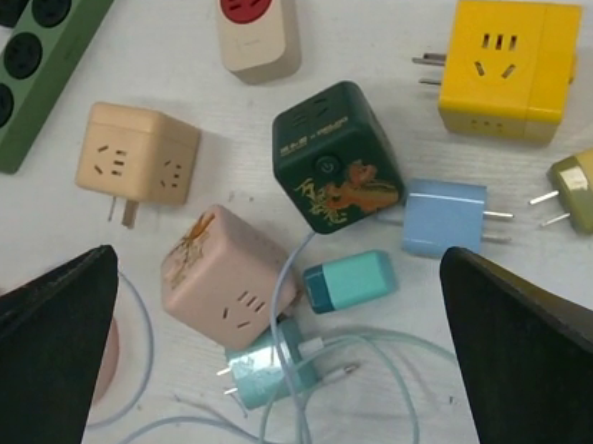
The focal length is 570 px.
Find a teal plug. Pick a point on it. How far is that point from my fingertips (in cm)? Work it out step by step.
Where the fingertips would meet: pixel (278, 261), depth: about 14.9 cm
Teal plug: pixel (350, 281), depth: about 30.6 cm
Ahead = object depth - fingertip depth = 30.6 - 14.9 = 15.7 cm
Right of the fingertips: about 3.7 cm
Down from the fingertips: about 3.0 cm
Distance = sqrt(ahead^2 + right^2 + down^2) = sqrt(15.7^2 + 3.7^2 + 3.0^2) = 16.4 cm
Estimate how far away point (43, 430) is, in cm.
10.6
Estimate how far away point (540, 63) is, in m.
0.266
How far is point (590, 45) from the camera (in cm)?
31.2
